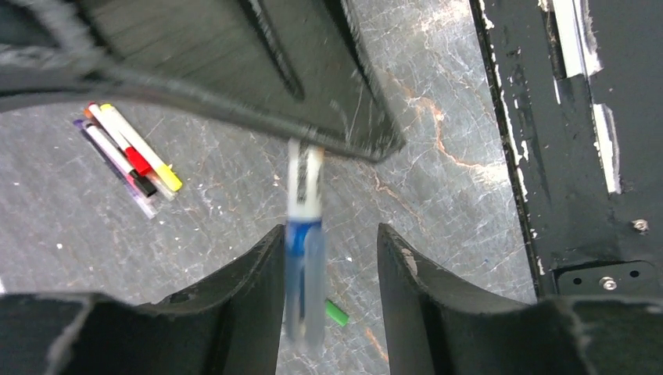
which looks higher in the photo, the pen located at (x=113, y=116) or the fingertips the pen located at (x=113, y=116)
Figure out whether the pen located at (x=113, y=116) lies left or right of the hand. left
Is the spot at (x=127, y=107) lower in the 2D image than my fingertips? no
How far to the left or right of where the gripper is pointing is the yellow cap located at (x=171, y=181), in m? 0.178 meters left
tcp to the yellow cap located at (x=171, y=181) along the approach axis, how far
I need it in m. 0.161 meters
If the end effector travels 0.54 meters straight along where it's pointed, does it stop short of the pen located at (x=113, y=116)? no
